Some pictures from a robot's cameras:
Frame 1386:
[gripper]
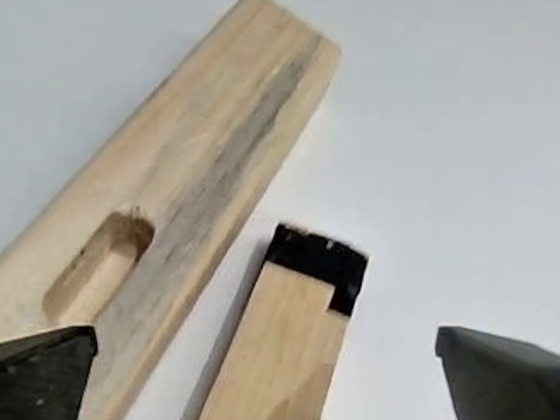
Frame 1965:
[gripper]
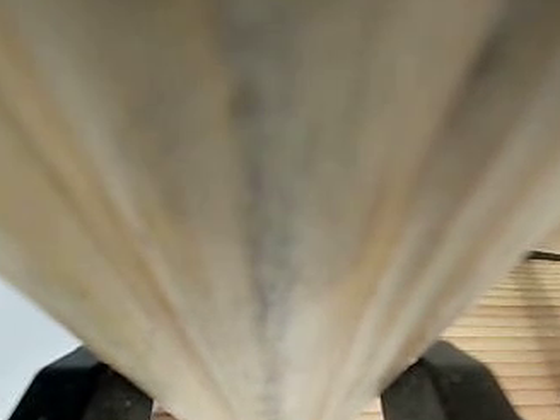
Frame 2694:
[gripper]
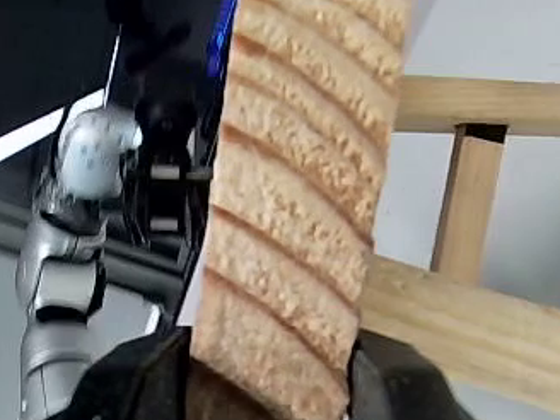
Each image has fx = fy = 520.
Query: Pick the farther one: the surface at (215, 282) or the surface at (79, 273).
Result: the surface at (79, 273)
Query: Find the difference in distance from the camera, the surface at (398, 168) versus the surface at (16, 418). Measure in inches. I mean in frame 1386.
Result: 4.4 in
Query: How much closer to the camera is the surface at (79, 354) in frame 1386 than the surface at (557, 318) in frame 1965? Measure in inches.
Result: 4.6 in
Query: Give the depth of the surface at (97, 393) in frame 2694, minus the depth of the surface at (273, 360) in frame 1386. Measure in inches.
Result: -2.1 in
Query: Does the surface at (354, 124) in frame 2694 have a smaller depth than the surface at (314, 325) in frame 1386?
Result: yes
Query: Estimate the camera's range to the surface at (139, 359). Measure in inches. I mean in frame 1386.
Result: 4.4 in
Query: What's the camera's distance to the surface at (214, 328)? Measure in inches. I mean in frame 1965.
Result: 2.4 in
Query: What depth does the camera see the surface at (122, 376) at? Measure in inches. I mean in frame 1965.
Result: 3.0 in
